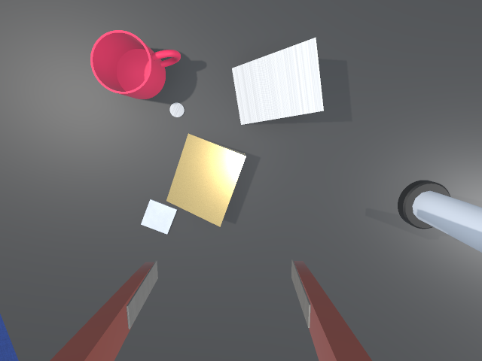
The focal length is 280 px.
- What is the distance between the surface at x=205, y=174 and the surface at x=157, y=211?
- 0.118 meters
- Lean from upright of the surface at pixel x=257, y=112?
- 46 deg
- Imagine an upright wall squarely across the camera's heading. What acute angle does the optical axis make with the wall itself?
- 11 deg
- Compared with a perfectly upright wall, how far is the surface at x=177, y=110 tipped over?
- 90 deg
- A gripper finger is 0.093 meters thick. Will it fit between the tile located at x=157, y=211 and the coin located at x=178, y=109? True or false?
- true
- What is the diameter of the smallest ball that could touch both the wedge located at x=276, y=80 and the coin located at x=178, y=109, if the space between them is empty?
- 0.093 meters
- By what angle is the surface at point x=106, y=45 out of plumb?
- 0 deg
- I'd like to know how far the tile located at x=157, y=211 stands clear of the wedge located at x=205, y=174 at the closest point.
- 0.007 meters
